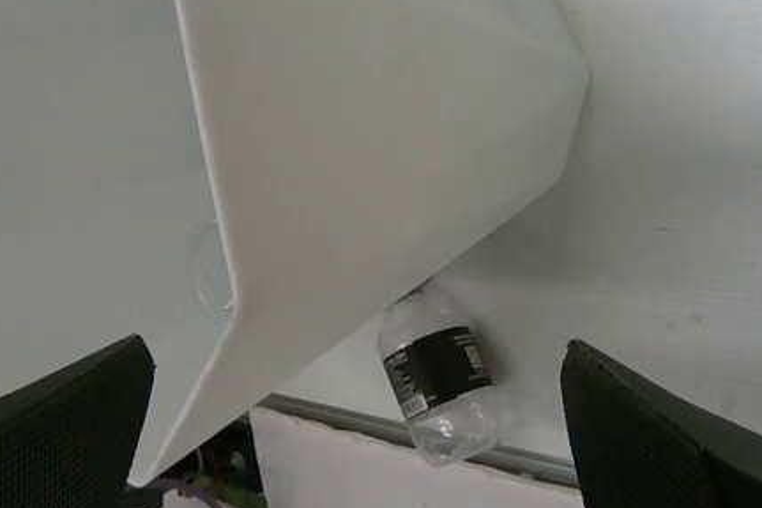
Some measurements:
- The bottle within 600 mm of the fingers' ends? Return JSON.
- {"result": true}
